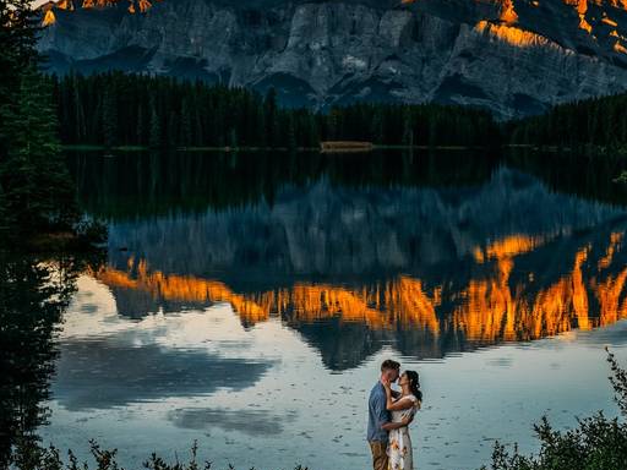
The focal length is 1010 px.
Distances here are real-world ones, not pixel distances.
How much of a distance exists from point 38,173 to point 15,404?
1215 inches

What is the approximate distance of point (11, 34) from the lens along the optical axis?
2307 inches

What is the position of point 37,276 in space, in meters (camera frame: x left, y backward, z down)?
(11.64, -44.56, 1.76)

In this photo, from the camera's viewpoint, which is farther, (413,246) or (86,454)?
(413,246)

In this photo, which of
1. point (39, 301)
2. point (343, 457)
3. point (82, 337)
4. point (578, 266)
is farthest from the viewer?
point (578, 266)

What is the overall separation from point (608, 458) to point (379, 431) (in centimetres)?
529

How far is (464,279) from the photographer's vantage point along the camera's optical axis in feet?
150

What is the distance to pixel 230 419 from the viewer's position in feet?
74.1

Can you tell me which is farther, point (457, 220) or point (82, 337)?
point (457, 220)

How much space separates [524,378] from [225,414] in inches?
313

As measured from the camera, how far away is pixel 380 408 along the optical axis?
51.7 feet

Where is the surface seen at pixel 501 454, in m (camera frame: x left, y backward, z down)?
(-2.38, -12.68, 2.80)

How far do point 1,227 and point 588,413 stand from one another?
37.4 metres

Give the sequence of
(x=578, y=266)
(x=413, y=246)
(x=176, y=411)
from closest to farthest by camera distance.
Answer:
1. (x=176, y=411)
2. (x=578, y=266)
3. (x=413, y=246)

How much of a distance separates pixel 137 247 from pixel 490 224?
26.7 m

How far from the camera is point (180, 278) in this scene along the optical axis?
151 ft

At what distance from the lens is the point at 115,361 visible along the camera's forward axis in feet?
94.4

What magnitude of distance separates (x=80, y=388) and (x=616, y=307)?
2087cm

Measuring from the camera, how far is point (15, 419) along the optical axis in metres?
22.5

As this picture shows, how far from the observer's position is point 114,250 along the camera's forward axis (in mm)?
55869

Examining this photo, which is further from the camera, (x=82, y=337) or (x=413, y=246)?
(x=413, y=246)

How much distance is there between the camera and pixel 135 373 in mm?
27260

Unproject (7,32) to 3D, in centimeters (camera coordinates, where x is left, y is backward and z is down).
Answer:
(1648, -5742, -1099)
